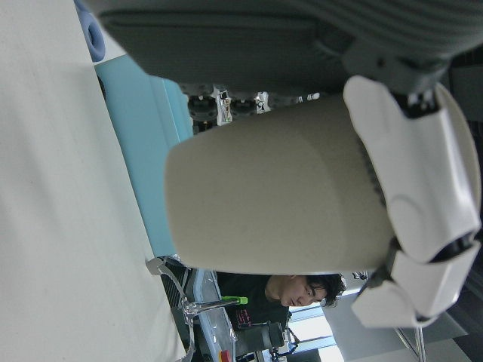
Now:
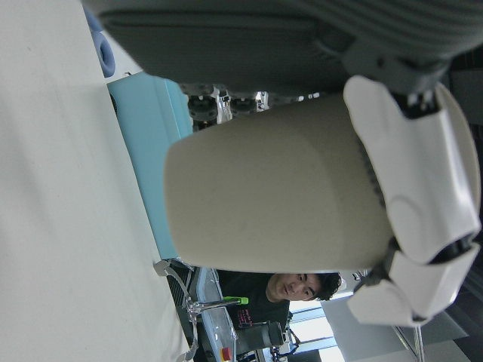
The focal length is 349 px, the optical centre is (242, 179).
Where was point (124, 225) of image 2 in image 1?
[113, 218]
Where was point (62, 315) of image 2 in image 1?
[33, 321]
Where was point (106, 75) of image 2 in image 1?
[94, 59]
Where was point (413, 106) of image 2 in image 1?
on the gripper
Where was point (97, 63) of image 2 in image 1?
[83, 42]
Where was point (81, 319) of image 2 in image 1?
[59, 324]
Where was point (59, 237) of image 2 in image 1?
[32, 230]
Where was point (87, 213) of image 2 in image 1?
[68, 204]
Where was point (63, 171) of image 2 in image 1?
[39, 155]
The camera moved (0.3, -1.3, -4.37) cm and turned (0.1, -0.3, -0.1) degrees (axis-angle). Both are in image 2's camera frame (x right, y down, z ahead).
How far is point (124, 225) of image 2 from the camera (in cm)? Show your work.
Same point in image 1: (113, 218)
Lens distortion: small
With the camera's turn undone = (113, 218) rotated by (-0.1, 0.3, 0.1) degrees = (115, 218)
Shift in x = 115 - 124 = -9 px, too small to triangulate
Depth ≈ 47.6 cm
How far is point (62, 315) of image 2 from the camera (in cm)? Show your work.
Same point in image 1: (33, 321)
Lens distortion: small
With the camera's turn undone = (33, 321) rotated by (-0.1, 0.3, 0.1) degrees = (35, 321)
Shift in x = 35 - 62 = -27 px
Pixels from centre = 35 - 242 = -207 px
Depth = (focal length * move right - pixels from centre * move ahead) / shift = (349 * 0.3 - (-207) * (-4.37)) / (-27) = (104.7 - 904.59) / (-27) = -799.89 / (-27) = 29.6 cm
